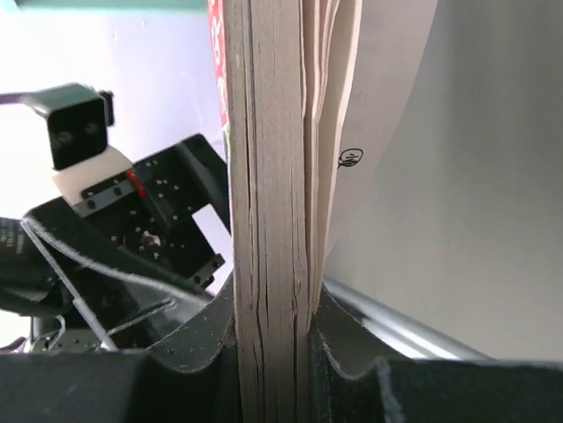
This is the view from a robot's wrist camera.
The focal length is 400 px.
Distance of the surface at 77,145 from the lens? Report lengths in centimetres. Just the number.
25.0

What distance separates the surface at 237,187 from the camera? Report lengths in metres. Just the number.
0.081

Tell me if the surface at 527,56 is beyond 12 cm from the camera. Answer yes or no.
Yes

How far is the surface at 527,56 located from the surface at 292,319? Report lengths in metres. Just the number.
0.279

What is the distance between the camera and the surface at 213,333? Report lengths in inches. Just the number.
3.3

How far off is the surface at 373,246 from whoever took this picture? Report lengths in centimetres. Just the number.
48.9

